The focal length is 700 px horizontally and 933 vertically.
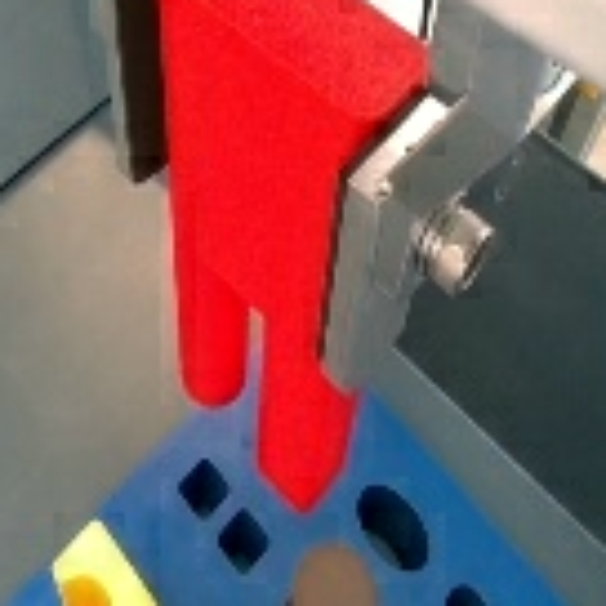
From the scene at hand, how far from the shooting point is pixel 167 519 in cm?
38.2

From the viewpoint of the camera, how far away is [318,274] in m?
0.13

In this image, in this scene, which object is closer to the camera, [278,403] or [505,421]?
[278,403]

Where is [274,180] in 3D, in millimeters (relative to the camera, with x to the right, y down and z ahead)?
(-6, -17, 129)

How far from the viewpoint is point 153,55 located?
0.14 metres

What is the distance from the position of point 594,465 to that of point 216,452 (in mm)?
238

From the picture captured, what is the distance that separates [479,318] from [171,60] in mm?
359

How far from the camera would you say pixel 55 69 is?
1.865 feet

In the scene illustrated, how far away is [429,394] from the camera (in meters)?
0.50

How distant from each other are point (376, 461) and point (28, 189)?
1.065 feet

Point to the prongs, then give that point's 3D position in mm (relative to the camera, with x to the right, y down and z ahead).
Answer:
(274, 421), at (-7, 21, 166)

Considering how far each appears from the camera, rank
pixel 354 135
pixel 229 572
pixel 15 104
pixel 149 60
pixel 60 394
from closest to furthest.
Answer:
pixel 354 135 → pixel 149 60 → pixel 229 572 → pixel 60 394 → pixel 15 104

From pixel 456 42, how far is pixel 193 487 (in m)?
0.34

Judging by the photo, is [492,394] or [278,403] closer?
[278,403]

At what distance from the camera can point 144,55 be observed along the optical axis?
14.1 centimetres

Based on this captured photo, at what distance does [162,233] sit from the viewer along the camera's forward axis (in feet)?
1.77

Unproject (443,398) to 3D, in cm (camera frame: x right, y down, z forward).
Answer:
(9.8, 5.1, 50.3)

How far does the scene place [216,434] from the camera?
0.41 m
